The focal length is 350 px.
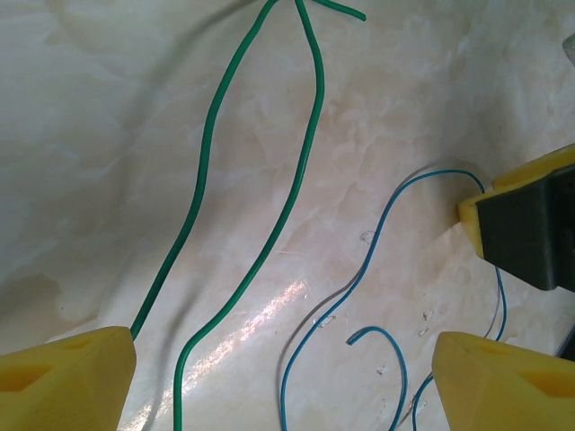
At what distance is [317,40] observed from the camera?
0.573 ft

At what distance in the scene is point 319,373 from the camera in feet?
0.586

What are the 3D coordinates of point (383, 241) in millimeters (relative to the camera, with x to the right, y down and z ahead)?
(58, 13, 200)

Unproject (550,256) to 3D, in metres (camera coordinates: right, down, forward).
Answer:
(0.134, 0.019, 0.175)

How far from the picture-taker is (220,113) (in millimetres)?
150

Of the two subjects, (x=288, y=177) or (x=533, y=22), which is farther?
(x=533, y=22)

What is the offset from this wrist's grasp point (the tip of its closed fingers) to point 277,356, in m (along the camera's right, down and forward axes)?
(-0.003, 0.030, 0.072)

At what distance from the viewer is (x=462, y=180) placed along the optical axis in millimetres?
237

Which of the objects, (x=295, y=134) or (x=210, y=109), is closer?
(x=210, y=109)

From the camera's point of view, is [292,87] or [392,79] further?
[392,79]

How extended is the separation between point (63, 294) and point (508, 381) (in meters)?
0.131

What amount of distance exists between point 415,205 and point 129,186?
16.0 cm

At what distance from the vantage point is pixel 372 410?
0.198 meters

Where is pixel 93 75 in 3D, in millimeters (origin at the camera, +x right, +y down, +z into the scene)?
(-67, -51, 125)

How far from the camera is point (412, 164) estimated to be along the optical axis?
211 millimetres

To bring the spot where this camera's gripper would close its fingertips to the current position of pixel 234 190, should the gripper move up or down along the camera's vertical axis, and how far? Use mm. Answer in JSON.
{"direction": "up", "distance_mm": 46}

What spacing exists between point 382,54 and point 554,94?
209mm

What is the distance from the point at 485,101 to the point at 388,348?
0.607 ft

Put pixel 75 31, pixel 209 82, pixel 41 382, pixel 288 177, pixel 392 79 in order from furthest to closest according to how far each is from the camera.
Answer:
pixel 392 79 → pixel 288 177 → pixel 209 82 → pixel 75 31 → pixel 41 382

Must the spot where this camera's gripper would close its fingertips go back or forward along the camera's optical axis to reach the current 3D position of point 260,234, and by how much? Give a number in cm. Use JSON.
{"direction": "forward", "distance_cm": 6.7}

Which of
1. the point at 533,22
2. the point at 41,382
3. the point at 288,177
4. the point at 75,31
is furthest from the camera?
the point at 533,22

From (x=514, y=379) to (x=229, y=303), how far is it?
0.360 feet

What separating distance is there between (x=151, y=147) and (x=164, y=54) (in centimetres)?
3.7

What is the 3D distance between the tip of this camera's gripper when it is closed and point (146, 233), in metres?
0.073

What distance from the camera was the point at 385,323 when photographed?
0.663 ft

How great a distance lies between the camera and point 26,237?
116 mm

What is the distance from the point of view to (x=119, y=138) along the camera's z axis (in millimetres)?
130
